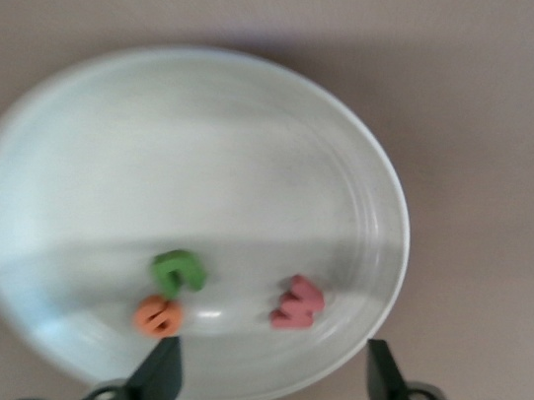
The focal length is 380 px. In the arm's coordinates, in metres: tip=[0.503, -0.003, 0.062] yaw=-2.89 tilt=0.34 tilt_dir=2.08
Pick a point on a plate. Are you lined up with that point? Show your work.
Plate: at (145, 153)
Going straight down, the gripper lands at: (272, 271)
Offset right in the image ≈ -0.058 m
Offset up in the image ≈ 0.073 m
Image right, in the arm's axes = (cos(yaw), sin(yaw)) = (cos(-2.89), sin(-2.89)) = (-0.969, -0.249)
Image up, in the arm's axes = (-sin(yaw), cos(yaw)) = (0.249, -0.969)
Move = offset right * image right + offset up * image up = -0.058 * (-0.969, -0.249) + 0.073 * (0.249, -0.969) = (0.074, -0.056) m
Goal = tip + move = (0.503, -0.003) + (0.074, -0.056) = (0.577, -0.059) m
Length of the move = sqrt(0.074^2 + (-0.056)^2) = 0.093 m
Lined up (within 0.02 m)? 0.093 >= 0.02, so no
